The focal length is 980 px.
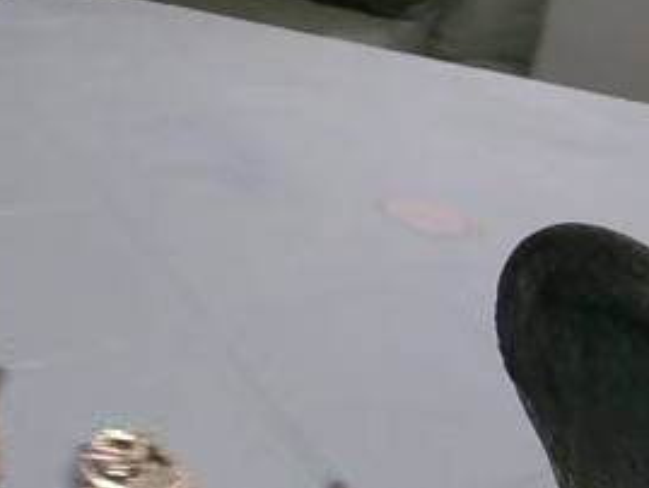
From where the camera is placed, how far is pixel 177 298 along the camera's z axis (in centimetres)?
37.0

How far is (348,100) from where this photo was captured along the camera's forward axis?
0.775m

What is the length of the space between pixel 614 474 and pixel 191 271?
0.317 metres

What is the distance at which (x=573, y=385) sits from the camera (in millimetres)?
92

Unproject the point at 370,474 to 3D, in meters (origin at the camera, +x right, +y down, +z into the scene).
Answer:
(0.012, 0.067, 0.295)

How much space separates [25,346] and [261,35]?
587 mm

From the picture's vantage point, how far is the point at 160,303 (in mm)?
363

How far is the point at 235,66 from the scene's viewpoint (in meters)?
0.794

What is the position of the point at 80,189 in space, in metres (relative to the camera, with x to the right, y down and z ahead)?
(-0.113, -0.025, 0.444)

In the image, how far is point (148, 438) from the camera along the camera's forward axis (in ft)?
0.928

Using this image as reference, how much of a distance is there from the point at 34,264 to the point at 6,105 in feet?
0.634

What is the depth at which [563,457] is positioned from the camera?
0.314ft

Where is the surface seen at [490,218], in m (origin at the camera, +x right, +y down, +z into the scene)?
(0.082, -0.013, 0.519)

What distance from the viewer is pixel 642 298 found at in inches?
3.29

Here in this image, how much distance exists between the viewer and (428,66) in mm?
884
